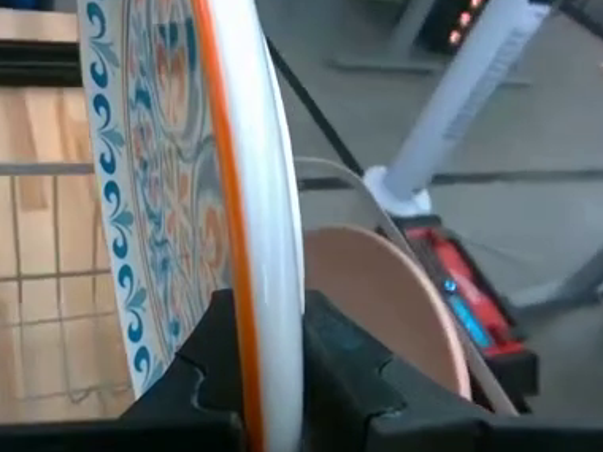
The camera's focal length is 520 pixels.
the surface at (519, 97) distance to camera ... 328 centimetres
the surface at (576, 168)–the surface at (519, 97) distance ... 66 centimetres
the surface at (411, 73) to the surface at (459, 192) dist ... 102 centimetres
distance camera to the surface at (45, 341) ... 37 centimetres
the surface at (57, 78) depth (from camera) ... 59 centimetres
the surface at (88, 386)/the surface at (459, 192) farther from lens ... the surface at (459, 192)
viewer distance to the surface at (411, 73) ... 302 centimetres
